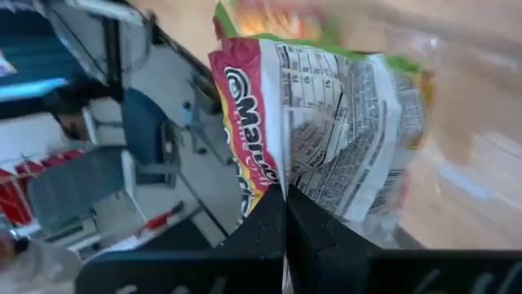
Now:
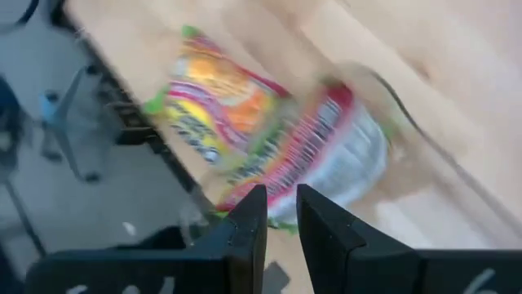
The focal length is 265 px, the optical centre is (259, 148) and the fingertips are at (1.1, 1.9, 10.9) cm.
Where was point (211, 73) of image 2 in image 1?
[260, 24]
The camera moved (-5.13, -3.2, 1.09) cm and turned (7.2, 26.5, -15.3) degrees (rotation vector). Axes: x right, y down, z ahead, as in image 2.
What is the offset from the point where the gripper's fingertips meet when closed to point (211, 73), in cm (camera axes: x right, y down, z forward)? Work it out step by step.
In image 1: (260, 24)
Lens distortion: small
Corrected for the turn = (260, 24) rotated by (-7.2, -26.5, 15.3) degrees = (164, 42)
Disparity in x = 164 - 211 = -47 px
Pixels from centre = 164 - 259 = -95 px
Depth = (focal length · move right - pixels from centre · move ahead) / disparity = (265 · (-5.13) - (-95) · 1.09) / (-47) = (-1359.45 - (-103.55)) / (-47) = -1255.9 / (-47) = 26.7 cm
Right of the camera = (x - centre x) · depth / focal length = (211 - 259) · 26.7 / 265 = -4.8 cm
Down from the camera = (y - centre y) · depth / focal length = (73 - 148) · 26.7 / 265 = -7.6 cm
From the fingertips = (right, down, depth) - fingertips = (-4.8, -7.6, 26.7) - (1.1, 1.9, 10.9) = (-5.9, -9.5, 15.8) cm
Between the fingers? no
